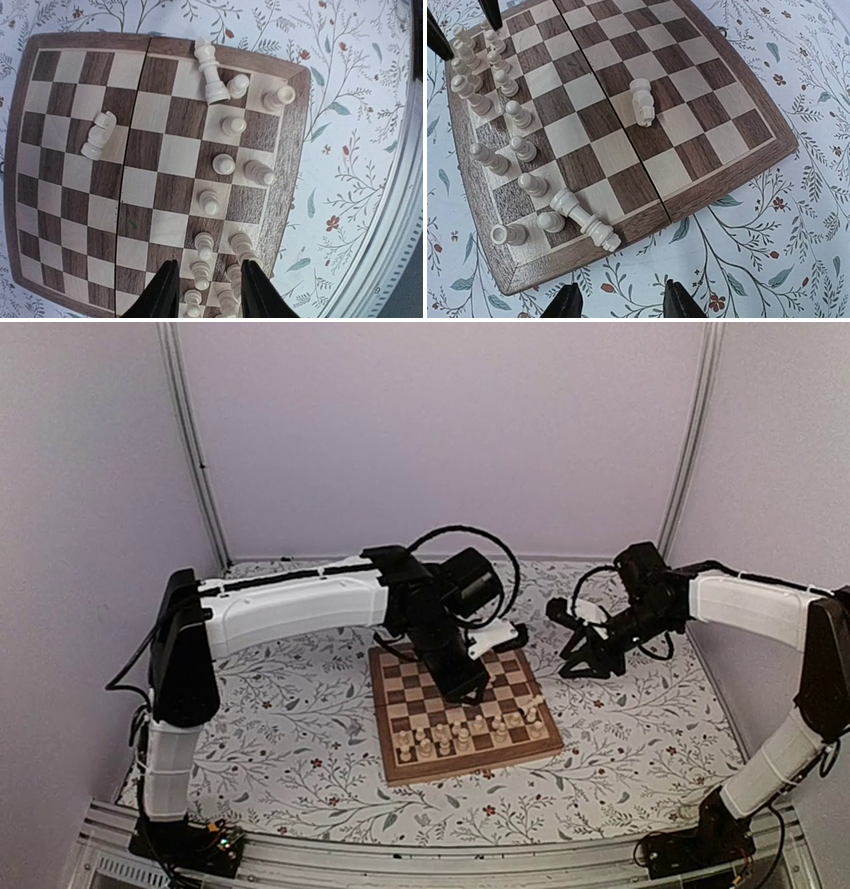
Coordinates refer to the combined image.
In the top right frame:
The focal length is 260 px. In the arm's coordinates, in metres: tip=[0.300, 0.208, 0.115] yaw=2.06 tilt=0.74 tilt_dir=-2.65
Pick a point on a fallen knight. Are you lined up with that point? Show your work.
Fallen knight: at (641, 102)
Where the gripper would land if it went straight down: (621, 266)
Gap right in the picture: about 0.017 m
Gap up in the picture: about 0.122 m
Picture right, in the arm's axes = (cos(yaw), sin(yaw)) = (cos(2.06), sin(2.06)) = (-0.470, 0.883)
Picture up, in the arm's axes = (-sin(yaw), cos(yaw)) = (-0.883, -0.470)
Move = gap right * picture right + gap up * picture up = 0.017 * (-0.470, 0.883) + 0.122 * (-0.883, -0.470) = (-0.116, -0.042) m
Target = tip + move = (0.300, 0.208) + (-0.116, -0.042) = (0.184, 0.166) m
Length of the move = sqrt((-0.116)^2 + (-0.042)^2) = 0.123 m
Lined up (within 0.02 m)? 0.123 >= 0.02, so no
